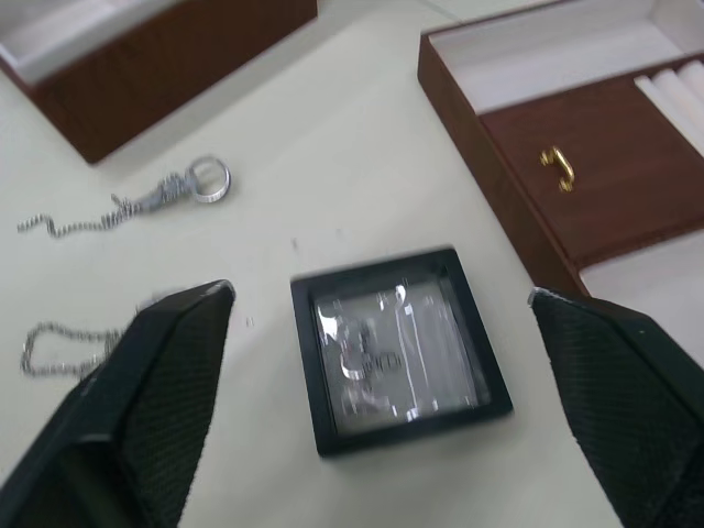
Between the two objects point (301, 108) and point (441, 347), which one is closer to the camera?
point (441, 347)

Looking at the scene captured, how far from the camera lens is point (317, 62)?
26.6cm

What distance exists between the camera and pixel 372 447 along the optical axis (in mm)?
145

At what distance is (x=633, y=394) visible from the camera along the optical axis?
0.068 meters

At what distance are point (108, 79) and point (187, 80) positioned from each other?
43mm

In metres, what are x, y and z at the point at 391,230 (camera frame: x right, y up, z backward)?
(0.019, 0.016, -0.208)

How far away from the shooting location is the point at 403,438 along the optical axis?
14.5 cm

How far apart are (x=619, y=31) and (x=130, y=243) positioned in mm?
291

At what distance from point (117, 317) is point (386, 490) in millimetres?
137

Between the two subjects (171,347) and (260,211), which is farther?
(260,211)

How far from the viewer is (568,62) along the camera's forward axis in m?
0.233

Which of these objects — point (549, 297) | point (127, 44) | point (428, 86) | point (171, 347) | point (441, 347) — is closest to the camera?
point (171, 347)

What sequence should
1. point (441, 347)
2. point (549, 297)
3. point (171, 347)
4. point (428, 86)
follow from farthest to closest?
point (428, 86)
point (441, 347)
point (549, 297)
point (171, 347)

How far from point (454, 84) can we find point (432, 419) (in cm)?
15.5

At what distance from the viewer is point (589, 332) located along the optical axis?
0.080 metres

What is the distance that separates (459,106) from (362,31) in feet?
0.357

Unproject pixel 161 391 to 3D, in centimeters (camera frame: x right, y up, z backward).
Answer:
(-2.9, -1.9, -6.5)

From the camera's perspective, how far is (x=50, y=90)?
192 mm

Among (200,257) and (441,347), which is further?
(200,257)

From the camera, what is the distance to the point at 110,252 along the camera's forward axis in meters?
0.208

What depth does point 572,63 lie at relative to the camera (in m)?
0.232

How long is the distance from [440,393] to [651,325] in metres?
0.100

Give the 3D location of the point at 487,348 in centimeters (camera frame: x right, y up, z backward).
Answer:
(5.0, -3.1, -15.9)
